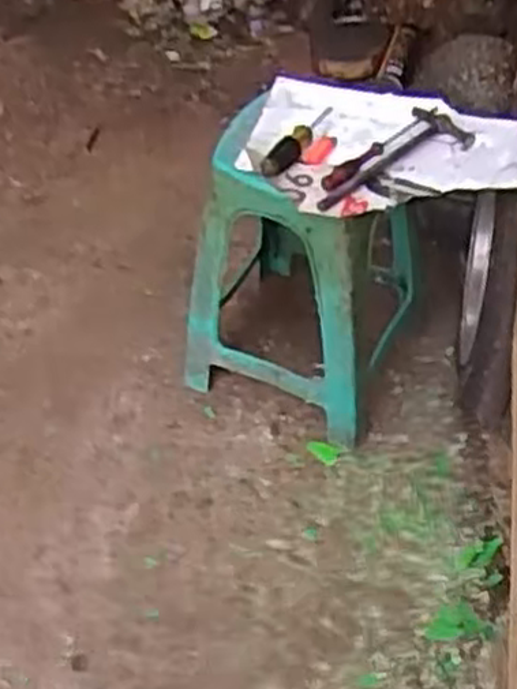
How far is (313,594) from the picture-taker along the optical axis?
140.5cm

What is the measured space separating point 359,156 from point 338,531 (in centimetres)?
56.6

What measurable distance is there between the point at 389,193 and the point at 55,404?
2.375 feet

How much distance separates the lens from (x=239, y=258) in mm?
1796

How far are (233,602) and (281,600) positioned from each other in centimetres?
7.1

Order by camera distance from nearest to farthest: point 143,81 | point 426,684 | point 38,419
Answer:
point 426,684
point 38,419
point 143,81

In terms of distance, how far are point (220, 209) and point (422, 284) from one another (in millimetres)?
532

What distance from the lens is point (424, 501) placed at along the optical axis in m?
1.498

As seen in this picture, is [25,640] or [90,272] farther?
[90,272]

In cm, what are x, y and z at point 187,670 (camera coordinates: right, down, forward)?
(-9.9, 45.8, 134.3)

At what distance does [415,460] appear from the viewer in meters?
1.559

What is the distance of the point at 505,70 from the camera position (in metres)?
1.961

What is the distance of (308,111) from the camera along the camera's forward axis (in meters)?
1.384

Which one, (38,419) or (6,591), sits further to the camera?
(38,419)

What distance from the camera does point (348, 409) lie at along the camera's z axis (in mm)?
1523

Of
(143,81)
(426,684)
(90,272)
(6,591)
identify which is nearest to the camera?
(426,684)

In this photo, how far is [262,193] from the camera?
1311 millimetres

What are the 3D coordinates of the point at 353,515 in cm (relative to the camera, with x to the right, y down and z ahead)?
(15.0, 26.7, 148.5)

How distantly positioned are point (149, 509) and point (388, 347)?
1.690ft

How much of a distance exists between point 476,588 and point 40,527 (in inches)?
26.29

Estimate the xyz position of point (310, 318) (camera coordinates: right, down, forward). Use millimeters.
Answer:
(96, -46, 1745)

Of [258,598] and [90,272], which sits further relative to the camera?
[90,272]

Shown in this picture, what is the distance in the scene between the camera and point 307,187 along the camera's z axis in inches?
50.62
